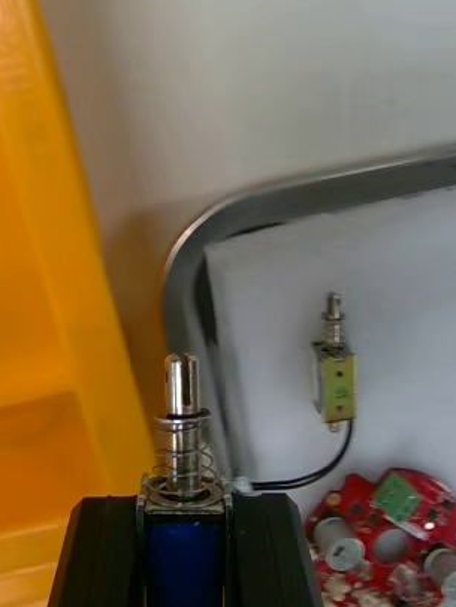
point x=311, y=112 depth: 215mm.
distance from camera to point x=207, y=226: 192mm.
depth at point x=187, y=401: 104mm.
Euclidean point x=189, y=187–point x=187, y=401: 129mm.
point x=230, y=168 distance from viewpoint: 218mm.
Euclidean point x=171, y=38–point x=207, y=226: 68mm.
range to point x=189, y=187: 218mm.
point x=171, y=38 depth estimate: 196mm.
